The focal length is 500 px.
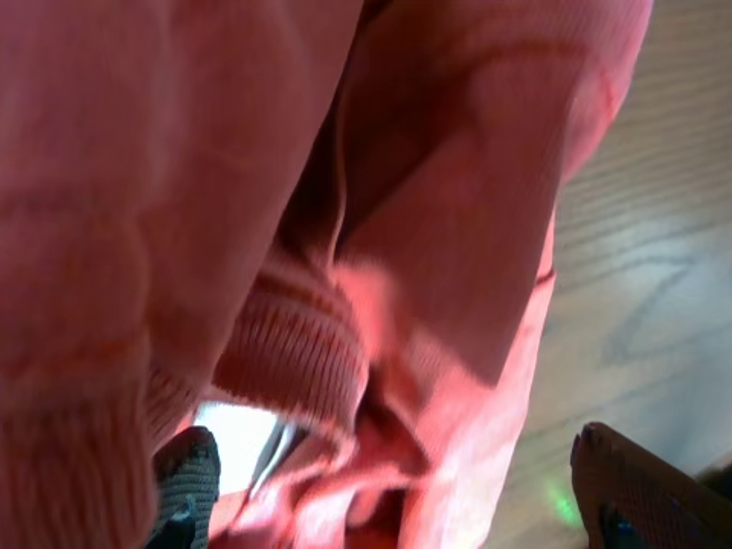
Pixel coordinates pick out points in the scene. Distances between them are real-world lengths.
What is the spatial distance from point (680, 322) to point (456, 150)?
0.212 metres

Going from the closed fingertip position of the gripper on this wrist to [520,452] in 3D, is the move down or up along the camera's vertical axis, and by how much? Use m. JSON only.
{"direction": "down", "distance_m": 0.051}

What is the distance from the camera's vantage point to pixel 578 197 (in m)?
0.179

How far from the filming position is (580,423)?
243mm

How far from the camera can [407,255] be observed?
9.7 cm

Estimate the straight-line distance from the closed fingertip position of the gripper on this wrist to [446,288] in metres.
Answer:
0.033

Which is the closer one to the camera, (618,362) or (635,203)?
(635,203)

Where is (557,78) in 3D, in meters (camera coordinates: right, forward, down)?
(0.036, 0.091, -0.037)

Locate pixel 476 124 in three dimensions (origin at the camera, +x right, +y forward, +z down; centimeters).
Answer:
(2.1, 9.3, -2.9)

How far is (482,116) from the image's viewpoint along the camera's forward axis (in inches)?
3.65

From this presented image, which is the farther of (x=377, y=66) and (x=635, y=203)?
(x=635, y=203)

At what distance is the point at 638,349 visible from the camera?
0.777ft

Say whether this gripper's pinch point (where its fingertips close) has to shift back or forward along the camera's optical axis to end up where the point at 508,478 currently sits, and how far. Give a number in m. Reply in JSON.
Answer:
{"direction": "forward", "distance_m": 0.143}

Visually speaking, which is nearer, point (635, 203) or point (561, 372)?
point (635, 203)

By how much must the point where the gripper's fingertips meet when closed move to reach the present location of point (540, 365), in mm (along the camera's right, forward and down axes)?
(71, 116, 6)

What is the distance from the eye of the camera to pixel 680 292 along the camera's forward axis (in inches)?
9.12

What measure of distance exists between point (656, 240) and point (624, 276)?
0.021 metres

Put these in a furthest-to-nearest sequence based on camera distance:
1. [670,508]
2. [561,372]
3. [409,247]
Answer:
[561,372] > [409,247] > [670,508]

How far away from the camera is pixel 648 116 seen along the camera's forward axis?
17.6 centimetres

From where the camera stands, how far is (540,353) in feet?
0.682

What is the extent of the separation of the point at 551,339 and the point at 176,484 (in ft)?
0.565

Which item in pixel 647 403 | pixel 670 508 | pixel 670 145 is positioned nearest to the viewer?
pixel 670 508

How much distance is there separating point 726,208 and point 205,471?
0.808 feet

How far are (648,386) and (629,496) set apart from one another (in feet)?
0.692

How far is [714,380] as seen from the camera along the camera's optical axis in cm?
28.4

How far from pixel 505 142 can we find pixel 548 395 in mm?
164

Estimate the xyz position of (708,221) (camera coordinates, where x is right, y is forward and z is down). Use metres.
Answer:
(0.158, 0.218, -0.024)
